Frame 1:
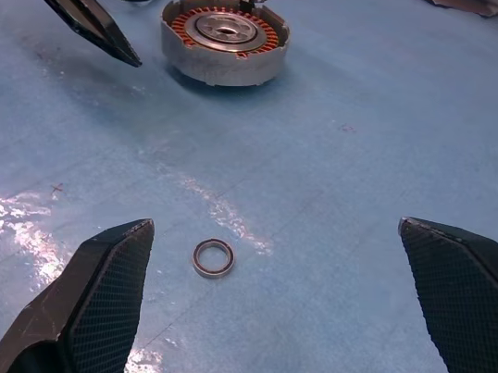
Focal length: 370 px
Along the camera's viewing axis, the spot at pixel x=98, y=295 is 67 millimetres out.
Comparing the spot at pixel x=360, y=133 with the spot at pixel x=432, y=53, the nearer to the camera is the spot at pixel x=360, y=133.
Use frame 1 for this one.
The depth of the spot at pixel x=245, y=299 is 178 millimetres.
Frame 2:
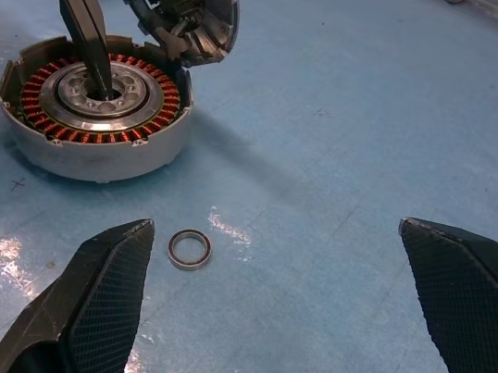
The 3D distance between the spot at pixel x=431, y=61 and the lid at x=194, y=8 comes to 272 millimetres.
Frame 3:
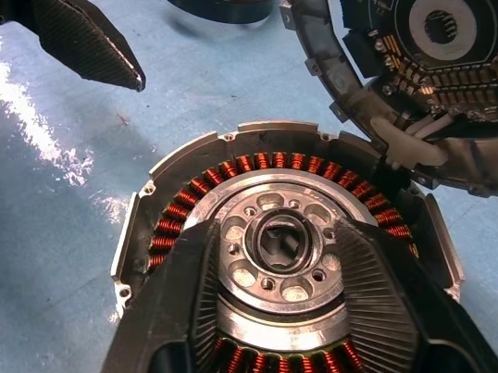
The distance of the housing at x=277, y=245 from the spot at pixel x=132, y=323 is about 56 millimetres.
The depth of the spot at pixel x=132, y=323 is 65 millimetres.
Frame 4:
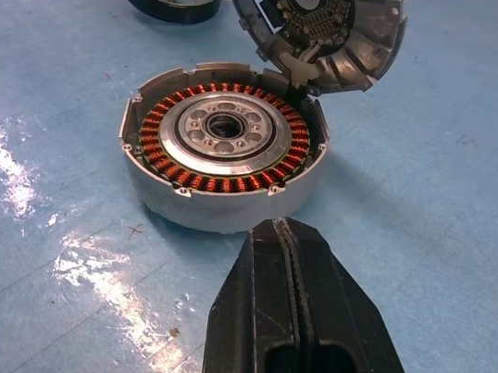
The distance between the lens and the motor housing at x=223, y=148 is 172 millimetres.
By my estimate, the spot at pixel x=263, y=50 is 196 millimetres from the camera.
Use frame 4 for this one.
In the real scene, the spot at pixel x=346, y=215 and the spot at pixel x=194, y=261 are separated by 79 millimetres, point to point.
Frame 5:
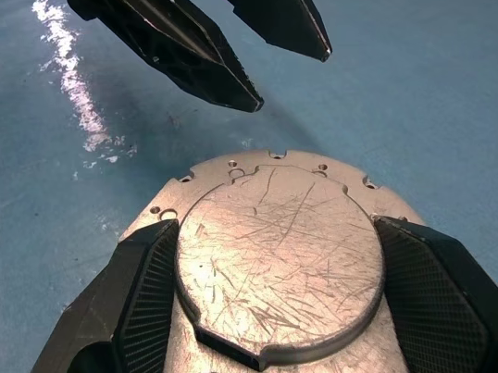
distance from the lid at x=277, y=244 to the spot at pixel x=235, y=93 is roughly 55 millimetres
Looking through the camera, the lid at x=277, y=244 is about 97 millimetres away.
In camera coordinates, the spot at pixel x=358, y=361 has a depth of 82 millimetres.
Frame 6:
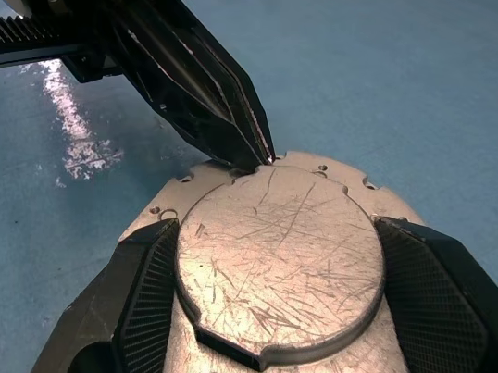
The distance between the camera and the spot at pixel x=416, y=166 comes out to 186 millimetres.
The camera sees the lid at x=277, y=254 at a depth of 95 millimetres.
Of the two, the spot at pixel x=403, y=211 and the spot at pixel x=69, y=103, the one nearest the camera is the spot at pixel x=403, y=211.
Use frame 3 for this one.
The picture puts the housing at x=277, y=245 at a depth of 112 millimetres.
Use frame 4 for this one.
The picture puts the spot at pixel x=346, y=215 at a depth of 185 millimetres.
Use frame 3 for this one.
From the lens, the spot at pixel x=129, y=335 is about 62 millimetres away.
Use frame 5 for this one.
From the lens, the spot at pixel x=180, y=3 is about 113 millimetres away.
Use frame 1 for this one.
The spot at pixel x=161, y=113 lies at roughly 252 millimetres from the camera.
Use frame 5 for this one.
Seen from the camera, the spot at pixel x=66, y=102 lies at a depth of 200 millimetres.
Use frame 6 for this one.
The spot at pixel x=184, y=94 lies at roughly 112 millimetres from the camera.
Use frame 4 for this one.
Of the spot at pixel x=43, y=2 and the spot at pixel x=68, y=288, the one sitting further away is the spot at pixel x=43, y=2.
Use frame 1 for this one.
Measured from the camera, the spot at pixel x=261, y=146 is 249 millimetres away.
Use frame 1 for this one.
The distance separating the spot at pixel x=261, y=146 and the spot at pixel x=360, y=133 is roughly 80 millimetres.
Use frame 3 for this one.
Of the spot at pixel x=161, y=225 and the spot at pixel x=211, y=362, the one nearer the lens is the spot at pixel x=211, y=362.
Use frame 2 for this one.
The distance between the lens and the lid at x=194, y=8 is 185 millimetres.
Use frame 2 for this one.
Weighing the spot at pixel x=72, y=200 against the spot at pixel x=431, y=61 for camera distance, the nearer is the spot at pixel x=72, y=200.
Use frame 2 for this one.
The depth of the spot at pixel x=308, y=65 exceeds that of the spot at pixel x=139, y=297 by 223 millimetres.
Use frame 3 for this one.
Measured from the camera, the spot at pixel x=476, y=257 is 142 millimetres away.
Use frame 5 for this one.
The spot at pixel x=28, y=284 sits 133 millimetres from the camera.
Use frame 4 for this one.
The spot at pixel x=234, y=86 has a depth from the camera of 204 millimetres.
